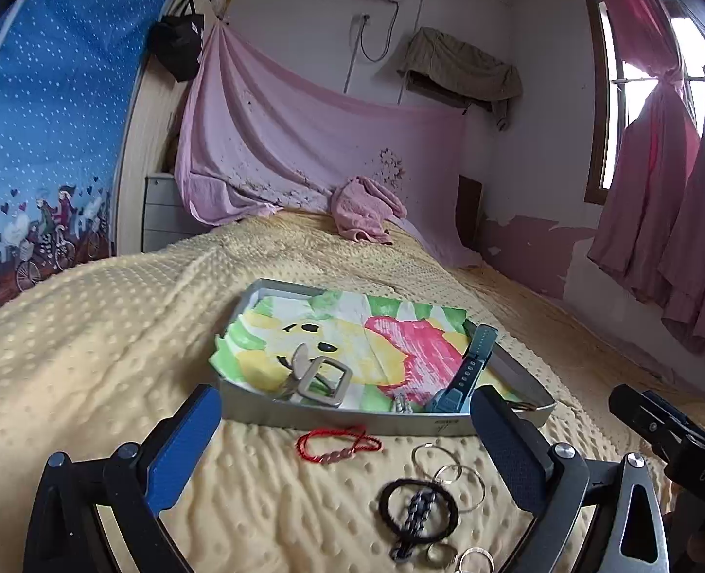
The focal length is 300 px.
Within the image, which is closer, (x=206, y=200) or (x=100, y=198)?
(x=100, y=198)

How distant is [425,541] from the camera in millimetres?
132

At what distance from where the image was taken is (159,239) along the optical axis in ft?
3.995

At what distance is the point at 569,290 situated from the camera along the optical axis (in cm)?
106.5

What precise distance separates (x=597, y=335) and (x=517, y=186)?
40.32 inches

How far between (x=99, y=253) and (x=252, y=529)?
3.836 ft

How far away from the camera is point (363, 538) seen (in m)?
0.131

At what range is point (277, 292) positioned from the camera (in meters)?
0.417

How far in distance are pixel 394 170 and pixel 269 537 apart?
1782mm

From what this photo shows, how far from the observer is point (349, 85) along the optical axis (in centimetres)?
154.6

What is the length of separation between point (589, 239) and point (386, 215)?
933 mm

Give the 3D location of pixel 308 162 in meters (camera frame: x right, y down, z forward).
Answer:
(-0.233, -0.663, 1.487)

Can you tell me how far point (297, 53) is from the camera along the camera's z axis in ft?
4.633

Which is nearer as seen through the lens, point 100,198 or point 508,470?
point 508,470

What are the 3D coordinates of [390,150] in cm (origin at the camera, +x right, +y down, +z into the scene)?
(22.6, -81.0, 164.6)

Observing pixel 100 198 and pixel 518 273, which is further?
pixel 518 273

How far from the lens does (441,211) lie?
1.755 meters

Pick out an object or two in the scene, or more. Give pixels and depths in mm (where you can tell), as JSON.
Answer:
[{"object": "bed", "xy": [84, 352]}, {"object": "tray", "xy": [332, 420], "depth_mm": 200}]
